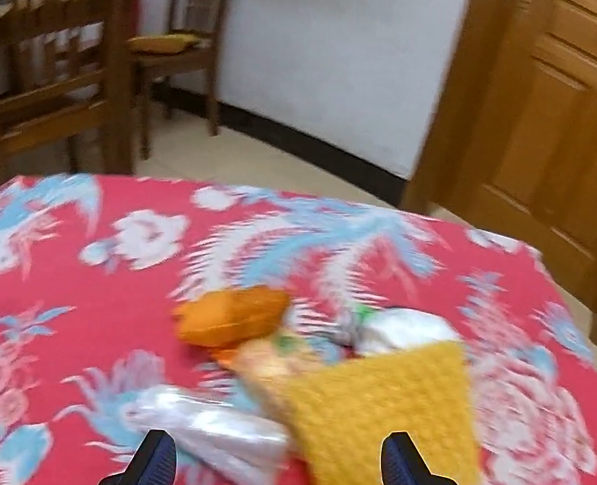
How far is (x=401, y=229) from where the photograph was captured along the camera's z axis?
1.242ft

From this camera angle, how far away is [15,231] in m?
0.28

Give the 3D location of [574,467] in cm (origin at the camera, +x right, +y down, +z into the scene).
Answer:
(19.0, 13.7, 19.6)

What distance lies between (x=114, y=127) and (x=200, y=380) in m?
1.09

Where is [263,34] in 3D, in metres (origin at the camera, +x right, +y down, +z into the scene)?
(-0.137, -0.920, 1.618)

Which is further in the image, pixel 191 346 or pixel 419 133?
pixel 419 133

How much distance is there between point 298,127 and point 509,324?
154.8 cm

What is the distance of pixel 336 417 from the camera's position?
161 mm

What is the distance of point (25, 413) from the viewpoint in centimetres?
16.8

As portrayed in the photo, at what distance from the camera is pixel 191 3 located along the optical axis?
5.281 feet

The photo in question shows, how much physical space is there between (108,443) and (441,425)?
162 millimetres

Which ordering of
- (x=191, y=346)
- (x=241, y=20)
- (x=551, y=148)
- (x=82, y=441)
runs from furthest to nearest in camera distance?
(x=241, y=20) → (x=551, y=148) → (x=191, y=346) → (x=82, y=441)

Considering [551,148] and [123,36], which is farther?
[551,148]

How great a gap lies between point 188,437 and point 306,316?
0.407 feet

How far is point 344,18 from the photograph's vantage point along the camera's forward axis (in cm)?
139.0

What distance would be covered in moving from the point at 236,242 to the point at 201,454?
0.18 meters

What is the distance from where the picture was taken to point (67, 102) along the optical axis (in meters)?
0.95

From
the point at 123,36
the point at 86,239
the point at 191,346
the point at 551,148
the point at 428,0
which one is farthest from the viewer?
the point at 551,148

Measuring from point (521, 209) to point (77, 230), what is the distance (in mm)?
1548

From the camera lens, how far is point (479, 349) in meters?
0.27

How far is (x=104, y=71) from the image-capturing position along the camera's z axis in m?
0.95

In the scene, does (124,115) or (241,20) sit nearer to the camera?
(124,115)

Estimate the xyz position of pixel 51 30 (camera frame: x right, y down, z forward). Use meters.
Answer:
(-0.561, -0.545, 0.751)
